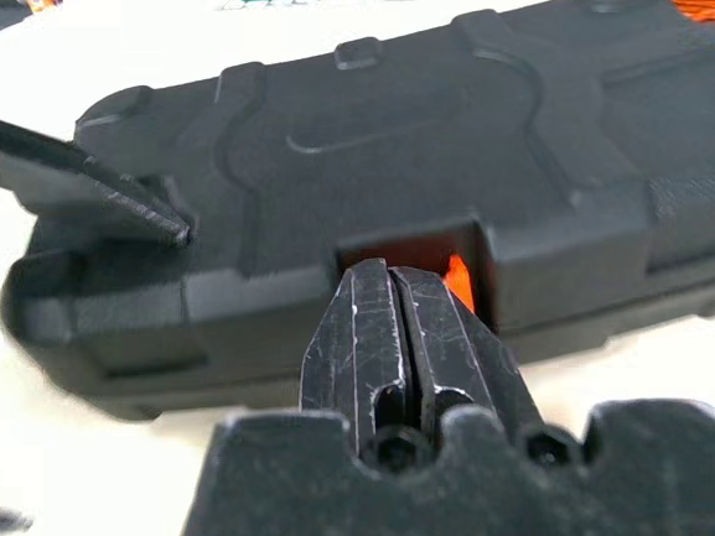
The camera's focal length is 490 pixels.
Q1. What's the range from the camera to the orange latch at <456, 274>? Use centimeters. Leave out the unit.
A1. 12.4

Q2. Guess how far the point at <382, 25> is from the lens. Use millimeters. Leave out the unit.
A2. 357

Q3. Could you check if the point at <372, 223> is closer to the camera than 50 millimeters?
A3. no

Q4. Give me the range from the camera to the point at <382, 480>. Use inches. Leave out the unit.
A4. 1.8

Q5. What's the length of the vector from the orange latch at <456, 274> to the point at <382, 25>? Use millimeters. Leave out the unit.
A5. 294

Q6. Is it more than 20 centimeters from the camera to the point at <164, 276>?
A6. no

